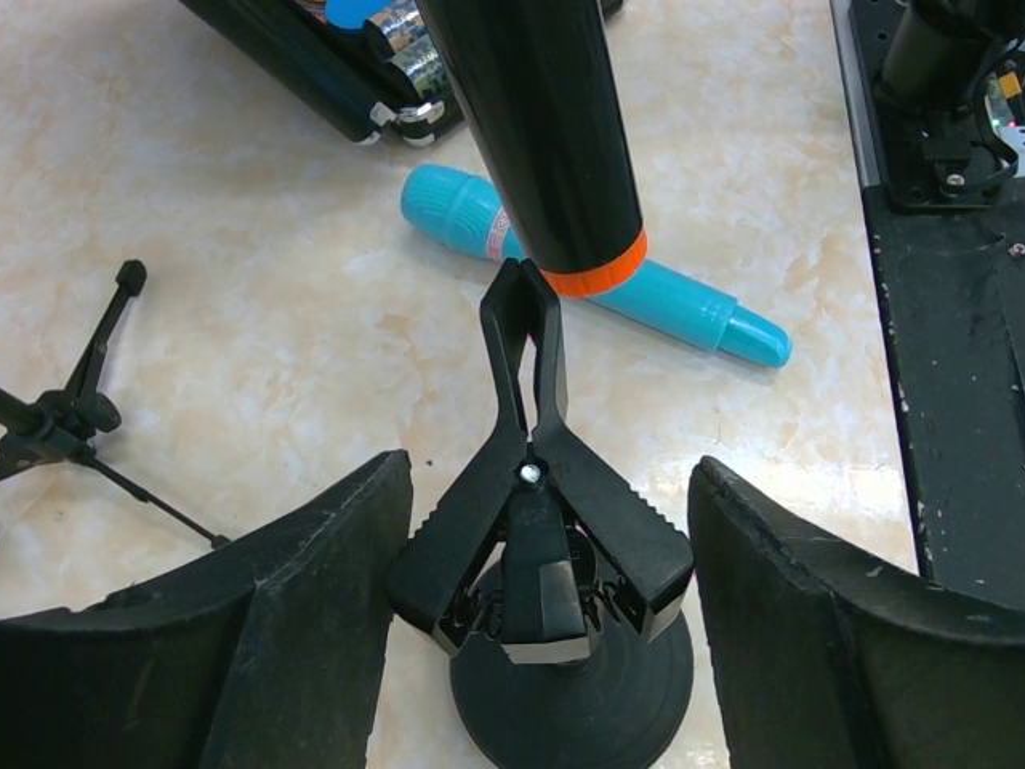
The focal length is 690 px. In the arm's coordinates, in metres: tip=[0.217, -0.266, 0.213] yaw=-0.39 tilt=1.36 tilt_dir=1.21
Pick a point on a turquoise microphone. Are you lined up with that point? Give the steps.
Turquoise microphone: pixel (449, 199)
Going straight down, the gripper lands at: (542, 474)
Offset right in the picture ≈ -0.070 m
Offset up in the picture ≈ 0.224 m
Picture right, in the arm's axes = (cos(yaw), sin(yaw)) = (cos(-0.39), sin(-0.39)) = (0.925, -0.380)
Picture up, in the arm's axes = (-sin(yaw), cos(yaw)) = (0.380, 0.925)
Move = offset right × picture right + offset up × picture up = -0.070 × (0.925, -0.380) + 0.224 × (0.380, 0.925) = (0.020, 0.234) m
Target = tip + move = (0.217, -0.266) + (0.020, 0.234) = (0.237, -0.032) m
Length of the move = √(0.020² + 0.234²) = 0.235 m
Lined up (within 0.02 m)? 0.235 ≥ 0.02, so no
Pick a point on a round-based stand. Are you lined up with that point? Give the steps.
Round-based stand: pixel (553, 716)
Going straight down, the gripper lands at: (542, 474)
Offset right in the picture ≈ -0.015 m
Offset up in the picture ≈ -0.041 m
Picture right, in the arm's axes = (cos(yaw), sin(yaw)) = (cos(-0.39), sin(-0.39)) = (0.925, -0.380)
Picture up, in the arm's axes = (-sin(yaw), cos(yaw)) = (0.380, 0.925)
Move = offset right × picture right + offset up × picture up = -0.015 × (0.925, -0.380) + (-0.041) × (0.380, 0.925) = (-0.029, -0.032) m
Target = tip + move = (0.217, -0.266) + (-0.029, -0.032) = (0.188, -0.298) m
Length of the move = √((-0.029)² + (-0.032)²) = 0.043 m
Lined up (within 0.02 m)? 0.043 ≥ 0.02, so no
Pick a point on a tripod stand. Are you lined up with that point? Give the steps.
Tripod stand: pixel (53, 425)
Going straight down, the gripper lands at: (542, 474)
Offset right in the picture ≈ -0.258 m
Offset up in the picture ≈ 0.086 m
Picture right, in the arm's axes = (cos(yaw), sin(yaw)) = (cos(-0.39), sin(-0.39)) = (0.925, -0.380)
Picture up, in the arm's axes = (-sin(yaw), cos(yaw)) = (0.380, 0.925)
Move = offset right × picture right + offset up × picture up = -0.258 × (0.925, -0.380) + 0.086 × (0.380, 0.925) = (-0.206, 0.178) m
Target = tip + move = (0.217, -0.266) + (-0.206, 0.178) = (0.011, -0.088) m
Length of the move = √((-0.206)² + 0.178²) = 0.272 m
Lined up (within 0.02 m)? 0.272 ≥ 0.02, so no
